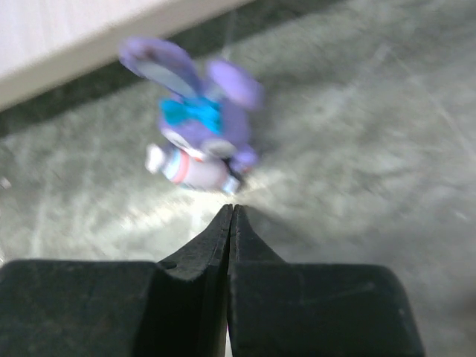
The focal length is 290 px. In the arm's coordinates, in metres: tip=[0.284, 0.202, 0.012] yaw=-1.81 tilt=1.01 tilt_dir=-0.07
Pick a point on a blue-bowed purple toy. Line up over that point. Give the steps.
Blue-bowed purple toy: at (201, 141)
Spot straight below the gripper: (235, 213)
Gap right in the image ≈ 0.001 m
Gap up in the image ≈ 0.027 m
Image right, in the arm's axes = (cos(yaw), sin(yaw)) = (cos(-1.81), sin(-1.81)) = (-0.237, -0.972)
Image up, in the arm's axes = (-sin(yaw), cos(yaw)) = (0.972, -0.237)
Move = gap right * image right + gap up * image up = 0.001 * (-0.237, -0.972) + 0.027 * (0.972, -0.237) = (0.026, -0.007) m
Target = tip + move = (0.284, 0.202) + (0.026, -0.007) = (0.310, 0.195) m
Distance to move = sqrt(0.026^2 + (-0.007)^2) = 0.027 m
Lined up before the move (within 0.02 m)? 0.027 >= 0.02, so no
